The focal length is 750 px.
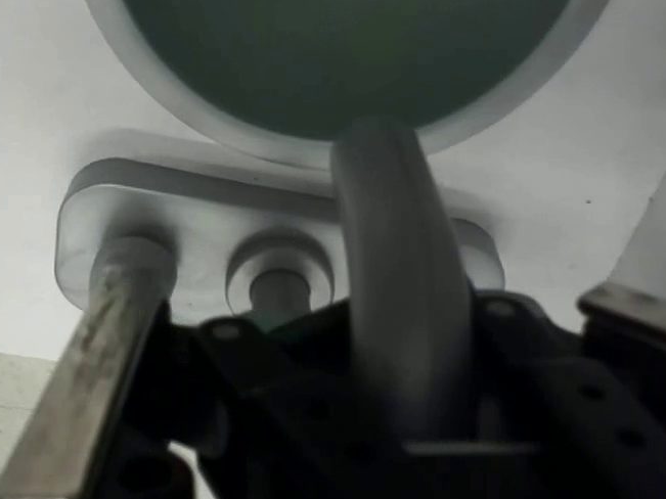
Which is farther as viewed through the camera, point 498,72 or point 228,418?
point 498,72

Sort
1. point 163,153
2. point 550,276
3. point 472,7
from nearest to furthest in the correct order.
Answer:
1. point 472,7
2. point 163,153
3. point 550,276

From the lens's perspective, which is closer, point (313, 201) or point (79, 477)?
point (79, 477)

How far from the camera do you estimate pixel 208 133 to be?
240 millimetres

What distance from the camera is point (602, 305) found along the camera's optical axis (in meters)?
0.13

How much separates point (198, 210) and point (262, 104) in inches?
1.56

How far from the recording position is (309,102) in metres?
0.24

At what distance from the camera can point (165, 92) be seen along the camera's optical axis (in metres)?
0.23

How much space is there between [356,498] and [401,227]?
55 millimetres

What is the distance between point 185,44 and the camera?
0.23 meters

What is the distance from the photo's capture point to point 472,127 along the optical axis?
9.39 inches

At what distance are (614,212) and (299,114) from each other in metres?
0.12

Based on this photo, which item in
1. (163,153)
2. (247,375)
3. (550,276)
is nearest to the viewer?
(247,375)

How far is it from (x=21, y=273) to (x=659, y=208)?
22.8 centimetres

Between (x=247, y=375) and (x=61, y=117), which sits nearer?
(x=247, y=375)

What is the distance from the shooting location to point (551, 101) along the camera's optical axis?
0.810 feet

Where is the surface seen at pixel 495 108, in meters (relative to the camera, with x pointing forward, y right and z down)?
(0.235, 0.050, -0.044)

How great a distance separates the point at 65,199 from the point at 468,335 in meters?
0.16

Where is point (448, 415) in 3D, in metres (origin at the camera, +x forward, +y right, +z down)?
(0.102, 0.015, 0.022)

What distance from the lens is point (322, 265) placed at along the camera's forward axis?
9.73 inches

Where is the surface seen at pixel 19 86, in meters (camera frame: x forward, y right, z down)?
(0.237, -0.102, -0.053)

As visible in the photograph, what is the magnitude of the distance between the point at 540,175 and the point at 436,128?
1.84 inches

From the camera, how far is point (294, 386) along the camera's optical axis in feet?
0.36
